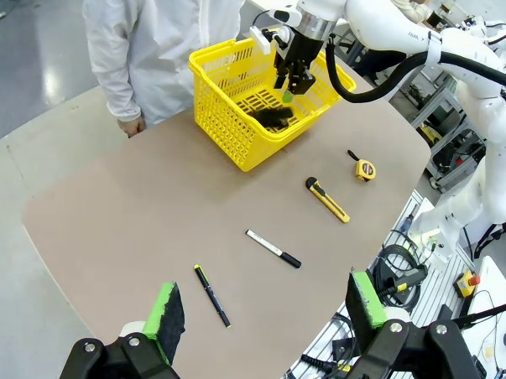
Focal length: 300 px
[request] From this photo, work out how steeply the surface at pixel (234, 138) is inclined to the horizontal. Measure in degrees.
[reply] 82°.
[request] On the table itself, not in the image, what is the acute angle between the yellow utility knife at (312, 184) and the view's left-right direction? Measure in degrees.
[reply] 43°.
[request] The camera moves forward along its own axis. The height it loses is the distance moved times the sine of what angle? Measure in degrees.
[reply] 56°.
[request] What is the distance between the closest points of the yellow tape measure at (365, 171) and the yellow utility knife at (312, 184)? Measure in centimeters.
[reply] 12.8 cm.
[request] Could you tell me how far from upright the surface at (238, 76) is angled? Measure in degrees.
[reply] 7°.
